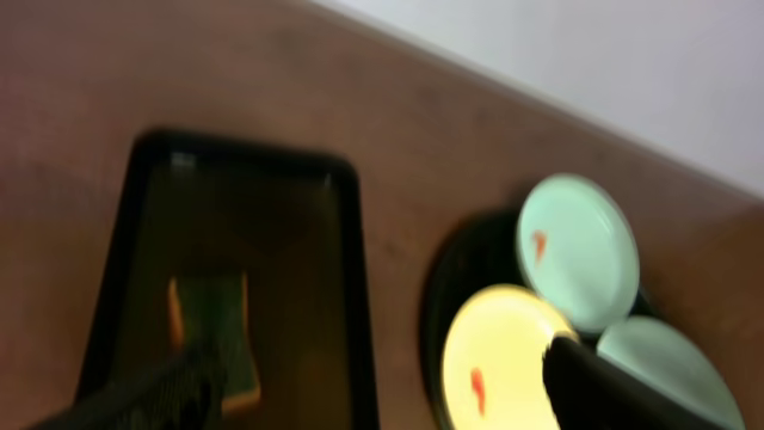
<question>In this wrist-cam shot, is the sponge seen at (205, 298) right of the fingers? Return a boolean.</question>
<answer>false</answer>
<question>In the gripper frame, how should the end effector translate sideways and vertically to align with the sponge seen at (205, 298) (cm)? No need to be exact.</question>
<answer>left: 13, down: 11</answer>
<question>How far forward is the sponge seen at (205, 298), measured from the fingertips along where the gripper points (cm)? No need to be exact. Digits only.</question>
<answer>16</answer>
